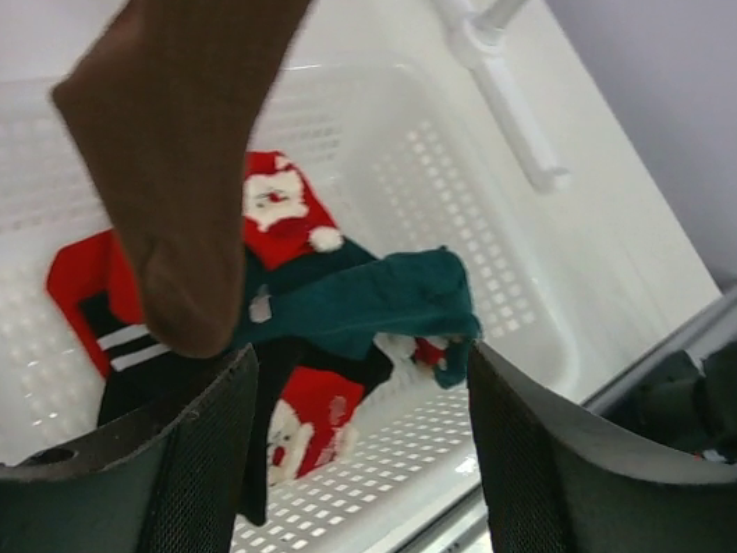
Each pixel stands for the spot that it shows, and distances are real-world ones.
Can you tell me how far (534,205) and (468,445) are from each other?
32.5 cm

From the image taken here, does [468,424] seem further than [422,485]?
Yes

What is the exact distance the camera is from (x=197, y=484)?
9.6 centimetres

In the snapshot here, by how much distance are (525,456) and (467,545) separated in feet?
1.110

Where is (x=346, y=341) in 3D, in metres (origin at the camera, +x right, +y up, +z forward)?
(-0.014, -0.040, 0.334)

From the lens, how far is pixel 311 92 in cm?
35.6

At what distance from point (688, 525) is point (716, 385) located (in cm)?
44.9

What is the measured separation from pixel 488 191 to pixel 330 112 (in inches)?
4.84

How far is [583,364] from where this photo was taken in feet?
1.661

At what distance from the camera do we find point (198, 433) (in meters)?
0.097

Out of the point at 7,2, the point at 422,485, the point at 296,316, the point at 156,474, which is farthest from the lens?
the point at 7,2

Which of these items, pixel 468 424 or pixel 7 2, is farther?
pixel 7 2

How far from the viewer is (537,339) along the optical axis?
36.8 centimetres

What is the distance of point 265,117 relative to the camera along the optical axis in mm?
353

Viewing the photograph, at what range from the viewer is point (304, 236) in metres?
0.345

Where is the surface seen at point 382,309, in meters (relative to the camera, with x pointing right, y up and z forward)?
(0.008, -0.019, 0.315)

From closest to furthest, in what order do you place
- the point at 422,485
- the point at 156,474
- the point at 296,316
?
the point at 156,474, the point at 422,485, the point at 296,316

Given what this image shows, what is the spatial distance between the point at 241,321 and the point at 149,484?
226mm

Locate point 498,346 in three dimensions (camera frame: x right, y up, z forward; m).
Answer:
(0.093, -0.050, 0.391)

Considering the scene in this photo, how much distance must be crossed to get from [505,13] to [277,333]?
0.437m

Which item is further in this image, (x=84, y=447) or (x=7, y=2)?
(x=7, y=2)

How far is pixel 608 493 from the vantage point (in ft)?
0.201

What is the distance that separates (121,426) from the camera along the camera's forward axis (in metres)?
0.089
